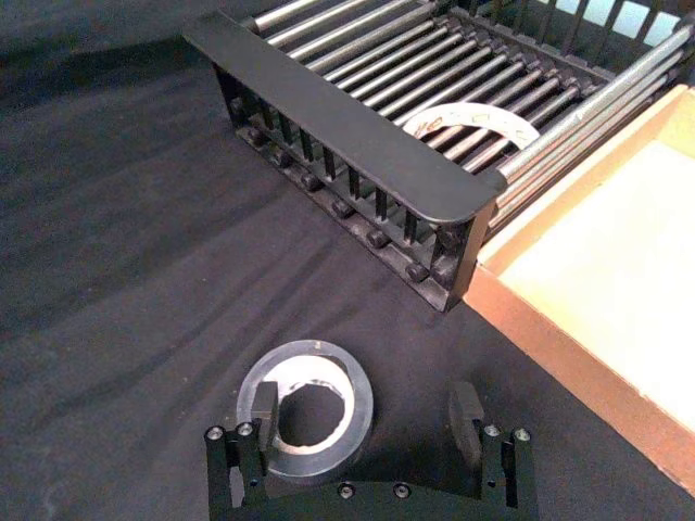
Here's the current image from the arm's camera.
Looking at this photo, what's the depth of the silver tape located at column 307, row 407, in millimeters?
About 207 millimeters from the camera.
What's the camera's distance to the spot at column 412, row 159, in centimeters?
Around 17.6 centimeters.
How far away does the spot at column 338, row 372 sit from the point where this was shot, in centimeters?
Estimated at 19.7 centimeters.
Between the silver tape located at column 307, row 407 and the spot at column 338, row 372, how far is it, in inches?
Best guess: 1.1 inches.
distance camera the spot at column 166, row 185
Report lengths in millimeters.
Its depth is about 300 millimeters.
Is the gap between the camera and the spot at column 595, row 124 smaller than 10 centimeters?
no
